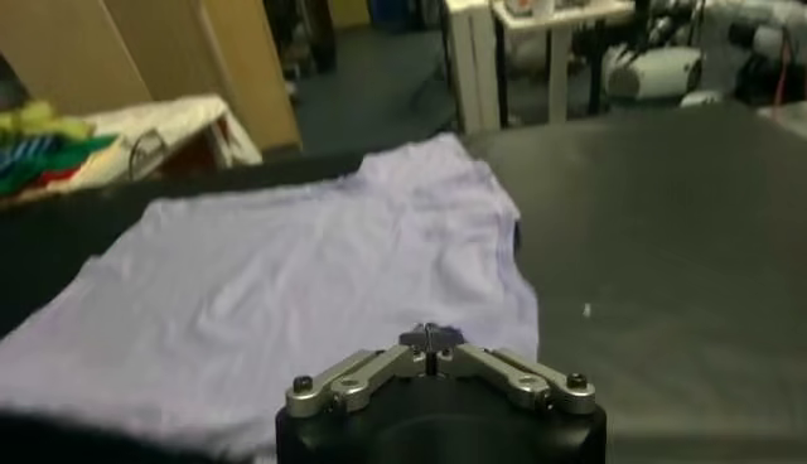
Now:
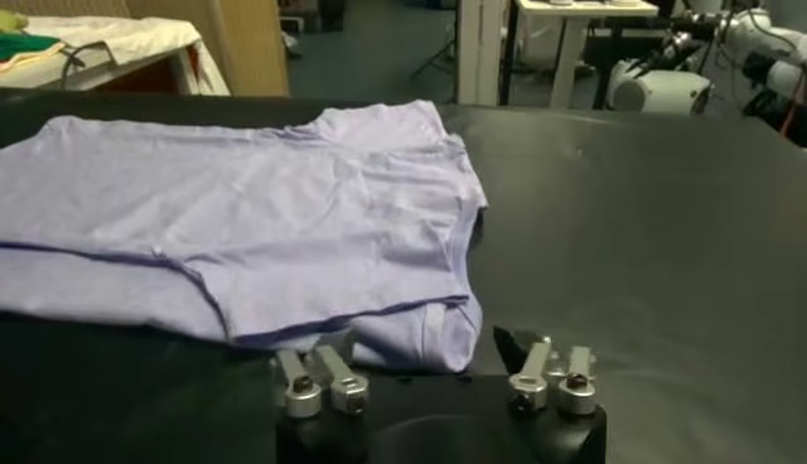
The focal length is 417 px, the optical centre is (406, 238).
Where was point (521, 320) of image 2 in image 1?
[567, 299]
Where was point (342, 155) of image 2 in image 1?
[391, 195]
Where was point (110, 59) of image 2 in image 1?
[161, 143]
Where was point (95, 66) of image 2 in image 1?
[151, 152]
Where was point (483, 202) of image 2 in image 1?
[517, 215]
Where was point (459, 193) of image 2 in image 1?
[495, 210]
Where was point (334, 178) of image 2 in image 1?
[391, 215]
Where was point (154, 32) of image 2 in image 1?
[191, 111]
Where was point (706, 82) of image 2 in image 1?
[697, 54]
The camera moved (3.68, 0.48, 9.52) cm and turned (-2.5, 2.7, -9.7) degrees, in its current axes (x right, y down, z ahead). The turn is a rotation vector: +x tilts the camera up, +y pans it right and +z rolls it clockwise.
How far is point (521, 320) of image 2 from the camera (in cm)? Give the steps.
Same point in image 1: (567, 299)
Lens distortion: small
With the camera's turn undone = (567, 299) rotated by (2.5, -2.7, 9.7) degrees = (533, 304)
Shift in y = 304 - 320 = -16 px
Pixels from centre = 304 - 238 = 66 px
Depth = (focal length * move down - pixels from centre * move ahead) / shift = (417 * 0.48 - 66 * 9.52) / (-16) = (200.16 - 628.32) / (-16) = -428.16 / (-16) = 26.8 cm
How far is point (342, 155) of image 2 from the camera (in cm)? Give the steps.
Same point in image 1: (391, 195)
Lens distortion: small
With the camera's turn undone = (391, 195) rotated by (2.5, -2.7, 9.7) degrees = (380, 173)
Shift in x = 380 - 342 = 38 px
Pixels from centre = 380 - 406 = -26 px
Depth = (focal length * move right - pixels from centre * move ahead) / shift = (417 * 3.68 - (-26) * 9.52) / 38 = (1534.56 - (-247.52)) / 38 = 1782.08 / 38 = 46.9 cm
